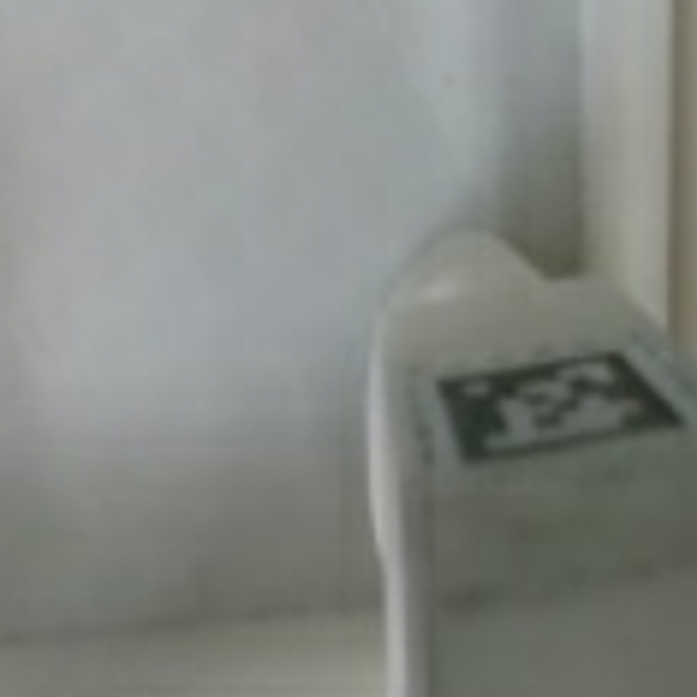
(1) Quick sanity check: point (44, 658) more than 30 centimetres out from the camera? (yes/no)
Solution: No.
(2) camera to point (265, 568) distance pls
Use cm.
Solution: 16 centimetres.
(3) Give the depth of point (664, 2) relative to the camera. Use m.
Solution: 0.13 metres.
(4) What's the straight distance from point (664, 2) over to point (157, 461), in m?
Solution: 0.09 metres.
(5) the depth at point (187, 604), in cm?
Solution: 16 centimetres.
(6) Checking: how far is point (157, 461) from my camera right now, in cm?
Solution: 16 centimetres.
